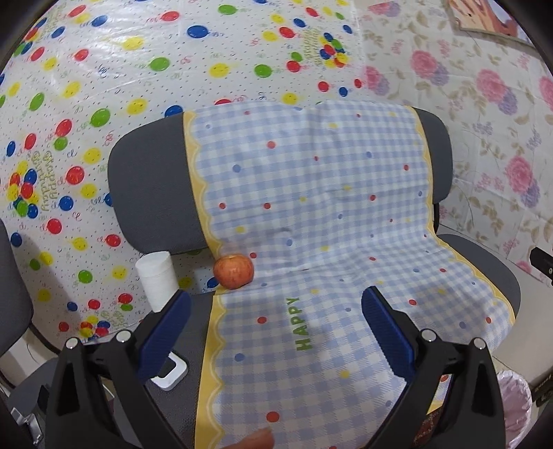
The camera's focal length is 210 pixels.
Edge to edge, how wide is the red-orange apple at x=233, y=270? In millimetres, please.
77
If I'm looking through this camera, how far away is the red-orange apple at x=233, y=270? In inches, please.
15.6
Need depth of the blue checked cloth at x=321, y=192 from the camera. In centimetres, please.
42.6
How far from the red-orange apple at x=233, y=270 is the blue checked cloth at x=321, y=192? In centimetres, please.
23.5
